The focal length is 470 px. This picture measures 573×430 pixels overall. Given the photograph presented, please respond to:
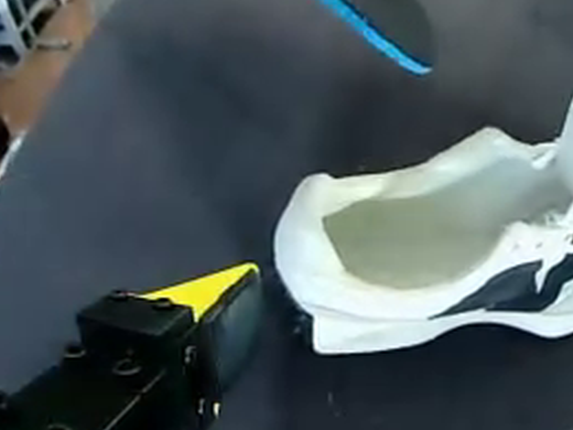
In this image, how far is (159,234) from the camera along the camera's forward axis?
36.3 centimetres

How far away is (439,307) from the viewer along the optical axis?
0.239 metres

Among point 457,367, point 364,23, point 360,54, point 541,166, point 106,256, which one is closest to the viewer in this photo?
point 364,23

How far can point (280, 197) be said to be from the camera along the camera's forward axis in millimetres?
367

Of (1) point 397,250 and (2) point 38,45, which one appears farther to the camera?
(2) point 38,45

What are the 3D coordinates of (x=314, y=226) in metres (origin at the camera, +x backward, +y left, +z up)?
(-0.219, -0.013, -0.005)

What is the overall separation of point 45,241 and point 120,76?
19.8 cm

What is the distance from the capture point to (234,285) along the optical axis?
10.8cm

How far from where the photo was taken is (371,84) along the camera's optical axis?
41.8 centimetres

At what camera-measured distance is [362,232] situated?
0.852 ft

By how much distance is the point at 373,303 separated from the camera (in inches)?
9.31

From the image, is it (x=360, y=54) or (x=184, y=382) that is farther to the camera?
(x=360, y=54)

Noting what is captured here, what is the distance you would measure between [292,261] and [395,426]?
0.421 feet

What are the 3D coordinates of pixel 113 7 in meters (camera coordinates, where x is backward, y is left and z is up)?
(-0.548, 0.247, 0.250)

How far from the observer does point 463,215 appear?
247 mm

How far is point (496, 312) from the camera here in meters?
0.262

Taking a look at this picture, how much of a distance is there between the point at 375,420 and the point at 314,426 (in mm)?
38

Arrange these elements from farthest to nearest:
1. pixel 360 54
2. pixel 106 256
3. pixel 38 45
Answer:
pixel 38 45 → pixel 360 54 → pixel 106 256

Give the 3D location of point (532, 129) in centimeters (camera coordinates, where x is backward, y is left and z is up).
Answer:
(-36.6, -21.7, 7.2)

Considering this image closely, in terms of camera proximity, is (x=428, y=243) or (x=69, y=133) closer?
(x=428, y=243)

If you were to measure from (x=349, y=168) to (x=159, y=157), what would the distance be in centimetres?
16.9

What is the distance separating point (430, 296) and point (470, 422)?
104mm

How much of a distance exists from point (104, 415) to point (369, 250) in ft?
0.663
